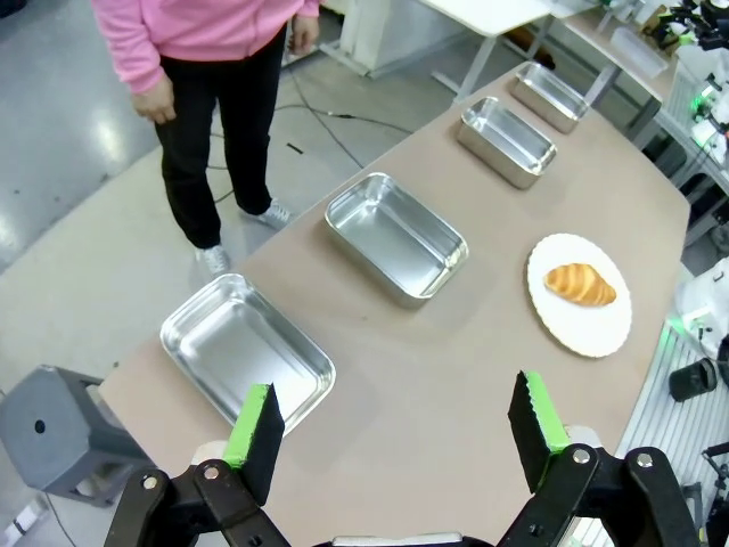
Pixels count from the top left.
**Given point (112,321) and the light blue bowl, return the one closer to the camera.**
no light blue bowl in this image

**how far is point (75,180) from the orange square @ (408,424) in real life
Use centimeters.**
not in view

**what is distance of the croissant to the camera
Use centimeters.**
approximately 59.1 centimetres

